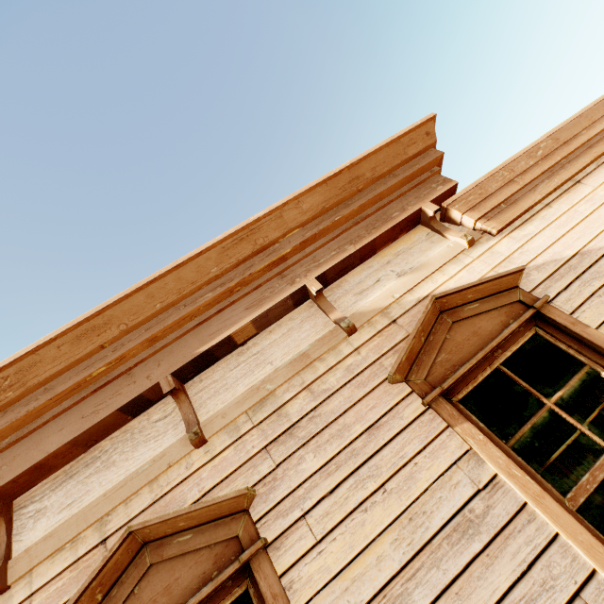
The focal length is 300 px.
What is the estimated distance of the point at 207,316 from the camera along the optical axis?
2.57 meters

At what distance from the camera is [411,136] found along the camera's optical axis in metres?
3.17

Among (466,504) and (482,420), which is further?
(482,420)

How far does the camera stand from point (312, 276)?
2.66m

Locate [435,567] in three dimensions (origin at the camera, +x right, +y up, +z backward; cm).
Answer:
(68, -136, -155)

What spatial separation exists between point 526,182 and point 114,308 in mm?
3961

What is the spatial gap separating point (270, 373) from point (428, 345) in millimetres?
1227

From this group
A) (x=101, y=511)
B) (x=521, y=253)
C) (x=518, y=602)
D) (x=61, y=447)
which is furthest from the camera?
(x=521, y=253)

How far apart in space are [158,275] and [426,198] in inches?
102

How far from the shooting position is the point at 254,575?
65.2 inches

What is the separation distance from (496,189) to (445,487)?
272cm

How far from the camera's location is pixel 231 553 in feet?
5.75

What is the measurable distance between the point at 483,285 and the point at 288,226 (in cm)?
171

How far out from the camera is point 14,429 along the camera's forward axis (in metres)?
2.24

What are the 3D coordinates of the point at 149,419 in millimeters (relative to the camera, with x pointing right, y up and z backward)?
(-1205, -929, -2387)

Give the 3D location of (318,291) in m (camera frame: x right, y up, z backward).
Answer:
(0.14, 0.09, -2.57)

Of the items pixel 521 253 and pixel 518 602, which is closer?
pixel 518 602

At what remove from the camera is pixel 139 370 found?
2.43 metres

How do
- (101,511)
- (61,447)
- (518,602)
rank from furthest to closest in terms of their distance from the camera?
1. (61,447)
2. (101,511)
3. (518,602)

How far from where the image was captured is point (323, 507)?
1.80 m

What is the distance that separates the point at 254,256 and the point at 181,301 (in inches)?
29.3

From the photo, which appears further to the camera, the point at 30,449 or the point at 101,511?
the point at 30,449

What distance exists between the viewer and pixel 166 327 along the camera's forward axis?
2.47 meters
